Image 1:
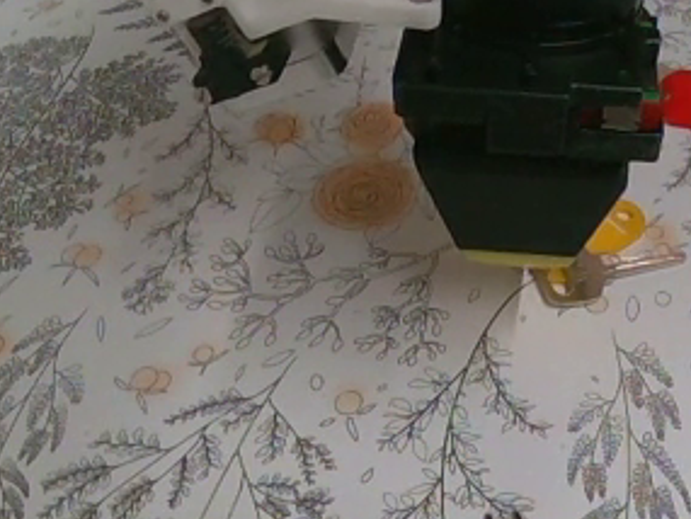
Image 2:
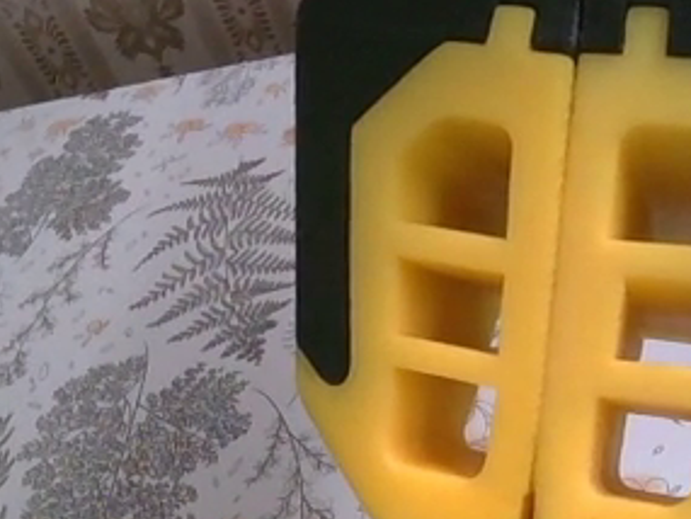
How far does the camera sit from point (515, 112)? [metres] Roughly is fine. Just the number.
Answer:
0.08
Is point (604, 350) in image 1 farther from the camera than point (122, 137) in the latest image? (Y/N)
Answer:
N
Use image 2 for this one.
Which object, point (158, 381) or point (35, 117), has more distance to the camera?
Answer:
point (35, 117)
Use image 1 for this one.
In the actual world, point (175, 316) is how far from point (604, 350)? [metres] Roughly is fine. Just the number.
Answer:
0.15
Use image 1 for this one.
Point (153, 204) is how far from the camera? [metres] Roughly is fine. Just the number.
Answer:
0.38
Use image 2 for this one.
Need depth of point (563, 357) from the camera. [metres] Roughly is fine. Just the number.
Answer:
0.08
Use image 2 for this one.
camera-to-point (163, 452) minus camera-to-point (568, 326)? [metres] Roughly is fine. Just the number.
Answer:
0.33
